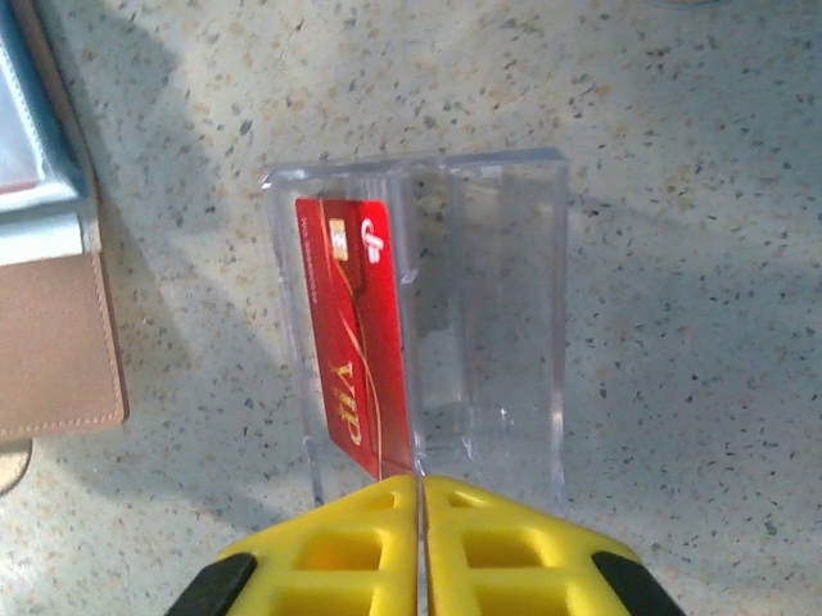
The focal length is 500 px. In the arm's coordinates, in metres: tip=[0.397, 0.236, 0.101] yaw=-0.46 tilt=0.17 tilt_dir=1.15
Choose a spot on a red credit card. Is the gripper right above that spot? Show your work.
Red credit card: pixel (343, 234)
Going straight down, the gripper lands at: (420, 407)
Offset right in the image ≈ -0.020 m
Offset up in the image ≈ 0.042 m
Image right, in the arm's axes = (cos(yaw), sin(yaw)) = (cos(-0.46), sin(-0.46)) = (0.896, -0.444)
Image up, in the arm's axes = (-sin(yaw), cos(yaw)) = (0.444, 0.896)
Move = offset right · image right + offset up · image up = -0.020 · (0.896, -0.444) + 0.042 · (0.444, 0.896) = (0.001, 0.047) m
Goal = tip + move = (0.397, 0.236) + (0.001, 0.047) = (0.398, 0.283) m
Distance to move = √(0.001² + 0.047²) = 0.047 m
Lined up (within 0.02 m)? 0.047 ≥ 0.02, so no
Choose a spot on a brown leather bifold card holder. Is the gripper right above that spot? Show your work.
Brown leather bifold card holder: pixel (61, 377)
Going straight down, the gripper lands at: (420, 407)
Offset right in the image ≈ -0.119 m
Offset up in the image ≈ -0.006 m (measured in the arm's xy plane; from this camera angle, the point appears above the landing spot)
Image right, in the arm's axes = (cos(yaw), sin(yaw)) = (cos(-0.46), sin(-0.46)) = (0.896, -0.444)
Image up, in the arm's axes = (-sin(yaw), cos(yaw)) = (0.444, 0.896)
Move = offset right · image right + offset up · image up = -0.119 · (0.896, -0.444) + (-0.006) · (0.444, 0.896) = (-0.109, 0.047) m
Goal = tip + move = (0.397, 0.236) + (-0.109, 0.047) = (0.288, 0.283) m
Distance to move = √((-0.109)² + 0.047²) = 0.119 m
Lined up (within 0.02 m)? 0.119 ≥ 0.02, so no
